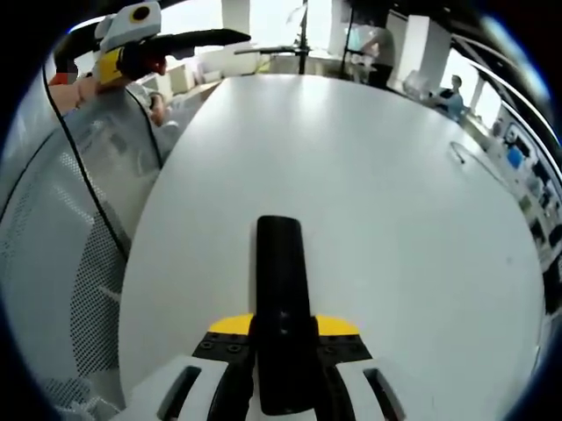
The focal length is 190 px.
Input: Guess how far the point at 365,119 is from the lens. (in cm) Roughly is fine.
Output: It's roughly 30 cm from the lens.
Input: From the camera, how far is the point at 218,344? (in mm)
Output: It's roughly 70 mm from the lens.
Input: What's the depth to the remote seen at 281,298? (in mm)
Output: The remote seen at 281,298 sits about 107 mm away.
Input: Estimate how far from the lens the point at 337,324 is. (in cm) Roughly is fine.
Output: About 9 cm.
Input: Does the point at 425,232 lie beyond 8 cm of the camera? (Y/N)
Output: Y
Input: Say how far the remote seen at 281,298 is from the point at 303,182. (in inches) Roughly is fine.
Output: I'd say 5 in.
